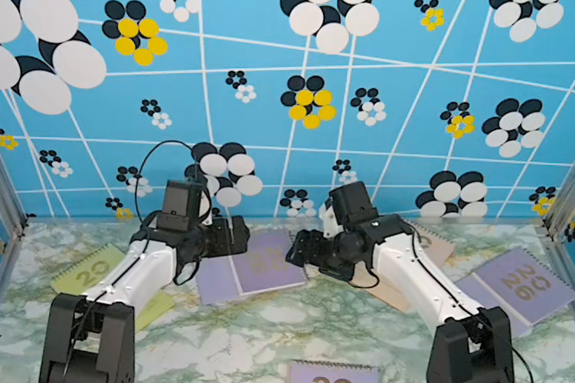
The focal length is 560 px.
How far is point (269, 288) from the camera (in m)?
1.114
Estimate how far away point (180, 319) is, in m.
1.073
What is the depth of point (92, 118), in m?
1.076
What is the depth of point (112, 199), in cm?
123.1
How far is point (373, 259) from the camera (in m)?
0.841
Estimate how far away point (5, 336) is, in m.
1.044
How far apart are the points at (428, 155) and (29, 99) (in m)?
0.779
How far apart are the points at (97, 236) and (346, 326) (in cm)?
55.9
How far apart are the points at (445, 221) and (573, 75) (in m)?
0.375
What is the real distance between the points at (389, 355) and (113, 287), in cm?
55.3
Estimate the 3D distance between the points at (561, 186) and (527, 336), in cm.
36.3
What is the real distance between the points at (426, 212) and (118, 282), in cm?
80.7
